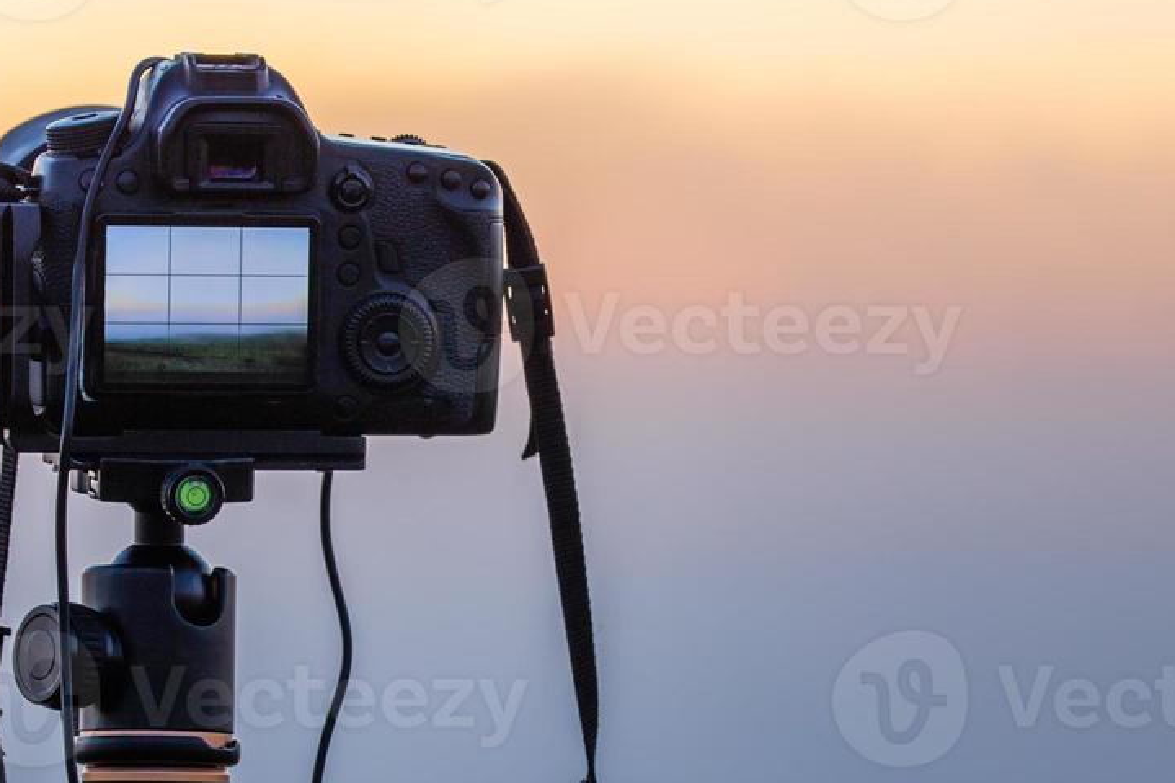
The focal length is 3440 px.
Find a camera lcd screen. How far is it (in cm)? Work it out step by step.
Location: (206, 304)
Edges: (105, 312), (309, 299)
Apparent size = √((309 - 105)² + (312 - 299)²) = 204 px
Actual size ≈ 5.6 cm
Distance = focal length × actual size / apparent size = 3440 × 5.6 / 204 = 94.4 cm
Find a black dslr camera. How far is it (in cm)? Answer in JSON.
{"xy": [227, 284], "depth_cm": 94.2}
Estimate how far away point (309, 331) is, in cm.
95.1
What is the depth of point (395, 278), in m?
0.969
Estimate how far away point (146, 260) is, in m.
0.935
